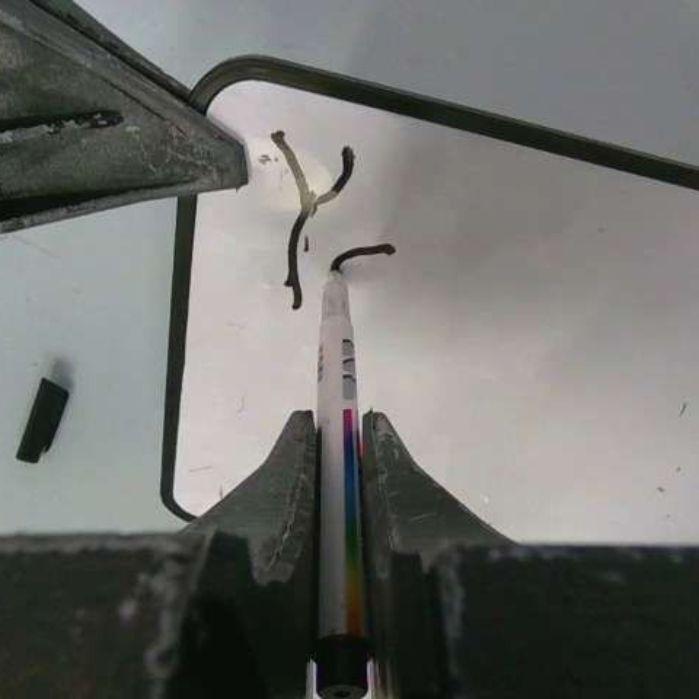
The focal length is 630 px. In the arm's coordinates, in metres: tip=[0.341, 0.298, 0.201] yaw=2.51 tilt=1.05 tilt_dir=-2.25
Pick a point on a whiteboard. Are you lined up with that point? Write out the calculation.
Whiteboard: pixel (660, 372)
Going straight down, the gripper lands at: (343, 424)
Error right in the image: about 0.118 m
Error up in the image: about 0.022 m
Image right, in the arm's axes = (cos(yaw), sin(yaw)) = (cos(2.51), sin(2.51)) = (-0.807, 0.590)
Image up, in the arm's axes = (-sin(yaw), cos(yaw)) = (-0.590, -0.807)
Move = error right * image right + error up * image up = 0.118 * (-0.807, 0.590) + 0.022 * (-0.590, -0.807) = (-0.108, 0.052) m
Target = tip + move = (0.341, 0.298) + (-0.108, 0.052) = (0.233, 0.350) m
Distance to move = sqrt((-0.108)^2 + 0.052^2) = 0.120 m
Lined up (within 0.02 m)? 0.120 >= 0.02, so no
